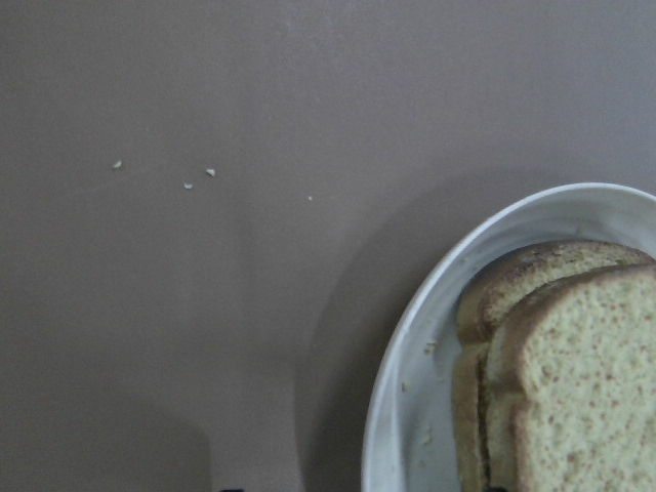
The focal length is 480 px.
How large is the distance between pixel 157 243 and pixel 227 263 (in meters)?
0.023

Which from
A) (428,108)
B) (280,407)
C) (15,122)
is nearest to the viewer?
(15,122)

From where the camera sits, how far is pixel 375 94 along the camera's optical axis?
18.1cm

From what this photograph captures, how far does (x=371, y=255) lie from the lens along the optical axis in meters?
0.178

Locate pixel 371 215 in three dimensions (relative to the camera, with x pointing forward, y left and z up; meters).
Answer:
(0.178, -0.016, 0.012)

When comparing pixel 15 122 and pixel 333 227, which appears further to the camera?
pixel 333 227

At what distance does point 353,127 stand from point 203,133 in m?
0.054

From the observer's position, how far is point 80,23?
0.147 meters

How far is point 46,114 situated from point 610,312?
0.186 meters

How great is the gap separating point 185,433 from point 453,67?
0.554 ft

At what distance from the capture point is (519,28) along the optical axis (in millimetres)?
204

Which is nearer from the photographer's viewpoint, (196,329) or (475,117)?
(196,329)

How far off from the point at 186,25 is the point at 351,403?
142mm

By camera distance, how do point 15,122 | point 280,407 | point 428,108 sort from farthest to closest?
point 428,108 → point 280,407 → point 15,122

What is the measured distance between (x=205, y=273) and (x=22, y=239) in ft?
0.177

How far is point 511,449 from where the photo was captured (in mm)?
145

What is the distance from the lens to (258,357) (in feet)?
0.533

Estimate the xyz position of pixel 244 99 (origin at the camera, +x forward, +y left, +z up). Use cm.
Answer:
(16.4, 2.9, 5.1)

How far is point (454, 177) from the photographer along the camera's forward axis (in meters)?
0.191

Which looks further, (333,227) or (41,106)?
(333,227)

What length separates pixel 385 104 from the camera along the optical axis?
182mm

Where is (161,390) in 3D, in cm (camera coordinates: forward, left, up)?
(15.2, 5.3, -4.5)

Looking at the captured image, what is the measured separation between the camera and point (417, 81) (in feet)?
0.613
